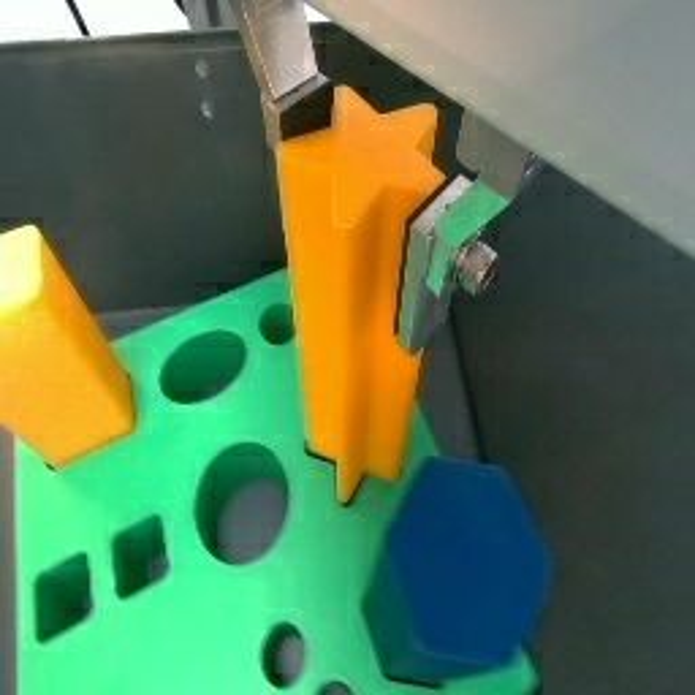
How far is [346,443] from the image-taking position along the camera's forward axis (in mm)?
197

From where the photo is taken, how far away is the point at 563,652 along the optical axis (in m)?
0.231

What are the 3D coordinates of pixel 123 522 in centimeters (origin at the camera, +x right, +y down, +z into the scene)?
(-11.9, 7.2, 23.1)

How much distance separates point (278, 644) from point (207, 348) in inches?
5.81

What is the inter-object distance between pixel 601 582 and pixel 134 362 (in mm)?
290

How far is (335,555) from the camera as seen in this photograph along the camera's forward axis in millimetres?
225

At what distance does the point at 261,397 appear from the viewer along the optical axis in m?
0.263

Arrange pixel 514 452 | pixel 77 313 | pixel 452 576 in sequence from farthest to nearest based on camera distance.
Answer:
pixel 514 452 > pixel 77 313 > pixel 452 576

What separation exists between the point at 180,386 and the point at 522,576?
0.239 m

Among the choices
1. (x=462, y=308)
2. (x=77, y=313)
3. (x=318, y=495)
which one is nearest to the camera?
(x=77, y=313)

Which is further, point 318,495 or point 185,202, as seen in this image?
point 185,202

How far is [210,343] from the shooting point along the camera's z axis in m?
0.289

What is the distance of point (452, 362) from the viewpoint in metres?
0.331

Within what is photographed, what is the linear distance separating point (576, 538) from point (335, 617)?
0.141 m

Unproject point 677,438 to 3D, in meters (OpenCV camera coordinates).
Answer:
(0.172, 0.035, 0.213)

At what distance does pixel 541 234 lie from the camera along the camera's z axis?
295 mm

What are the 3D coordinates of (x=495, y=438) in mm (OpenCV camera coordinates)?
(108, 47, 292)

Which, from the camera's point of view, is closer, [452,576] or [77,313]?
[452,576]

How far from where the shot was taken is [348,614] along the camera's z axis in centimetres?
21.3

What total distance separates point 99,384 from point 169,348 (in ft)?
0.201

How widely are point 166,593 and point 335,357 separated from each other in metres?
0.138

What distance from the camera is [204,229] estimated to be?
32.4 centimetres

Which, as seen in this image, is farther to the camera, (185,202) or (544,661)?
(185,202)
